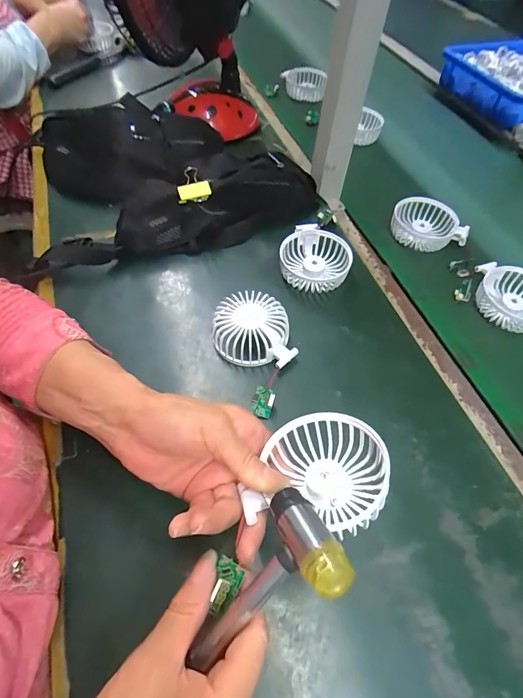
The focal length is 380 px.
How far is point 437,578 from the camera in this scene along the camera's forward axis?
0.314m

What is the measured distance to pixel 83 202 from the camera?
0.572 m

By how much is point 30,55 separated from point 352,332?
2.674ft

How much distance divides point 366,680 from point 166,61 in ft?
2.530

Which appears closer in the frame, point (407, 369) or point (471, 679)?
point (471, 679)

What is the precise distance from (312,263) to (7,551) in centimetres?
41.3

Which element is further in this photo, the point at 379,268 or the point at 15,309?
the point at 379,268

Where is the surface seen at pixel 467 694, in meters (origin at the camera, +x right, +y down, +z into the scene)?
(0.148, 0.248, 0.273)

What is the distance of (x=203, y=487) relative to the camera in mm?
275

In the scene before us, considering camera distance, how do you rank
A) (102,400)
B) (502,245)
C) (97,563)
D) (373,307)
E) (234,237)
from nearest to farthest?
(102,400), (97,563), (373,307), (234,237), (502,245)

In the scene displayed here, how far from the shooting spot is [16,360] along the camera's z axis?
30.8cm

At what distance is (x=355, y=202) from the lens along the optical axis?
0.727 m

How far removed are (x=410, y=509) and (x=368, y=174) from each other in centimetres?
58.2

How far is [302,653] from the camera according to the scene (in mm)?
287

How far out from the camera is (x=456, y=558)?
1.057ft

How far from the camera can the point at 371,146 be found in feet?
2.214

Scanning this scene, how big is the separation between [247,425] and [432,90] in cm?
94.7

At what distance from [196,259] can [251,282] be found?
0.082 meters

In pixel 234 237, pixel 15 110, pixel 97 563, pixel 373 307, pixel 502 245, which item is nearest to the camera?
pixel 97 563

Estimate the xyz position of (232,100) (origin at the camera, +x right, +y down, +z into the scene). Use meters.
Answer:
(-0.048, -0.416, 0.637)

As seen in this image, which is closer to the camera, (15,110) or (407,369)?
(407,369)

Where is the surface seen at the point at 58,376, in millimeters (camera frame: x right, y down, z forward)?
(-160, 22, 300)

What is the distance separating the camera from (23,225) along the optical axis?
3.378ft
